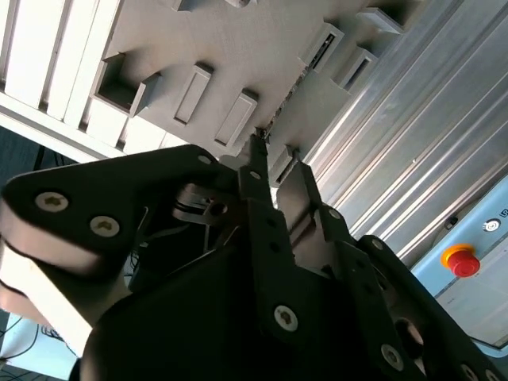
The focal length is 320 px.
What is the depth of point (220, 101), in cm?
29.6
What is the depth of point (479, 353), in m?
0.095
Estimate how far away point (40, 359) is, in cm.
160.7
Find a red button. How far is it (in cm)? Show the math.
Position in the image: (460, 260)
Edge pixels: (453, 245), (466, 277)
Apparent size = √((466 - 453)² + (277 - 245)²) = 35 px
Actual size ≈ 3.6 cm
Distance from the camera = focal length × actual size / apparent size = 320 × 3.6 / 35 = 32.9 cm
